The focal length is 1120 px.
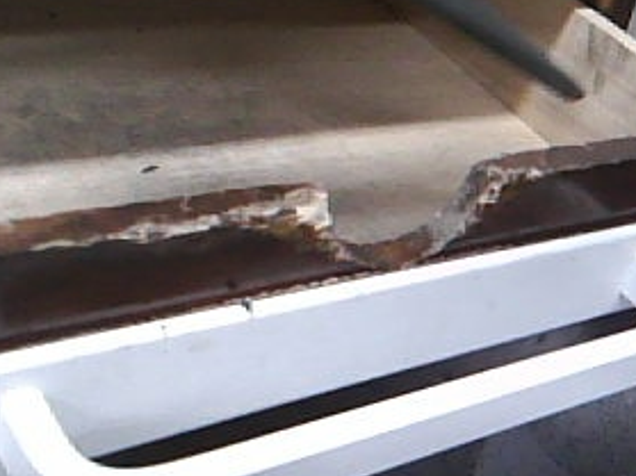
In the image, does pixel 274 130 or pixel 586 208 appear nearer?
pixel 586 208

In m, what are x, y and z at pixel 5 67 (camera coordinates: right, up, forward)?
(-0.095, 0.053, 0.369)

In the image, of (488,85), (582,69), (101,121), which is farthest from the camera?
(488,85)

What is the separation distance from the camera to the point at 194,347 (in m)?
0.216

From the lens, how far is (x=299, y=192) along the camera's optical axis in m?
0.221

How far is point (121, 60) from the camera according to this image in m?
0.389

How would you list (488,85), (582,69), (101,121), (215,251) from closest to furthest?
(215,251), (101,121), (582,69), (488,85)

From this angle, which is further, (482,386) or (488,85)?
(488,85)

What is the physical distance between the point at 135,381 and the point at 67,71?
0.612 feet

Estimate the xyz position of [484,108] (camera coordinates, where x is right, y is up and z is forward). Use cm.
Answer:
(6.2, 4.9, 41.5)

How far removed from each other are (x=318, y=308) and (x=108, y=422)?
4.5 cm

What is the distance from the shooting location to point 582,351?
0.796 feet

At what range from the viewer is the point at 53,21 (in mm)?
397

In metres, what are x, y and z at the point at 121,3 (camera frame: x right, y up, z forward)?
(-0.068, 0.083, 0.417)

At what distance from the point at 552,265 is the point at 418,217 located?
92 mm

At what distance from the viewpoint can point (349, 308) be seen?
232 mm

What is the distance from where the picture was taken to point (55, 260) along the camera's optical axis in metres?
0.195

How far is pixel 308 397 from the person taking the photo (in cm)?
24.1

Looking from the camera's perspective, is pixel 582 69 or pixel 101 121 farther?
pixel 582 69

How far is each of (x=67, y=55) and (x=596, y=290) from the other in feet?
0.650

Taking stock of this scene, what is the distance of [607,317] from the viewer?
0.287 meters

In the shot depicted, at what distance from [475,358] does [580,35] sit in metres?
0.167

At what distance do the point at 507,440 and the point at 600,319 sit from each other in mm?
176
